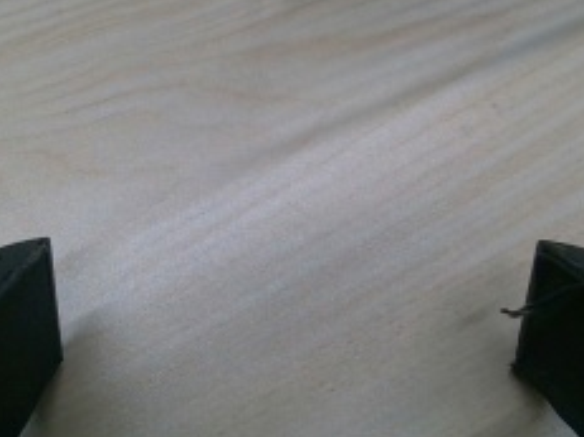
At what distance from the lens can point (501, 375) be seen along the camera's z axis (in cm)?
10.3

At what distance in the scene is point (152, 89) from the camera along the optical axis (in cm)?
13.1

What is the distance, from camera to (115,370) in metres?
0.10

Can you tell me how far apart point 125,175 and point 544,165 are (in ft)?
0.30

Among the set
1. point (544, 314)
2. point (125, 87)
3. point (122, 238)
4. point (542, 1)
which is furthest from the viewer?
point (542, 1)

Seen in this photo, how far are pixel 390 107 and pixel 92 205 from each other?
72 millimetres

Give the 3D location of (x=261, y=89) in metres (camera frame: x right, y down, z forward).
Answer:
(-0.008, -0.031, 0.134)

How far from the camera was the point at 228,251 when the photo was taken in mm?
111

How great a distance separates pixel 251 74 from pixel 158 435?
8.6 cm

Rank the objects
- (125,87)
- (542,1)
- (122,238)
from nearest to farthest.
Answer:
(122,238) → (125,87) → (542,1)

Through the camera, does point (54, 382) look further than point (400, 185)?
No

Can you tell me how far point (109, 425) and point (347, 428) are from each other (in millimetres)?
42

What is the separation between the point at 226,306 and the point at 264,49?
0.07 meters

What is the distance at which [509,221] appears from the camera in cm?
12.0

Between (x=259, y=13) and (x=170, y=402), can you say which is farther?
(x=259, y=13)

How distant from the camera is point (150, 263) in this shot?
0.356 ft

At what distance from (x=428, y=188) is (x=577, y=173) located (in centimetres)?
3.4

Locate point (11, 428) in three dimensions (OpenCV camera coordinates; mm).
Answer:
(-40, 30, 73)

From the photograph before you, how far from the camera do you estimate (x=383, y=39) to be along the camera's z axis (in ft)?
0.47

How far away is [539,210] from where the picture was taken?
12.1 centimetres

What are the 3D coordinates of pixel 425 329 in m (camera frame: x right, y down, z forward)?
(0.025, 0.021, 0.106)

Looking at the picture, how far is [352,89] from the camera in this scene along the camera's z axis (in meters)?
0.14
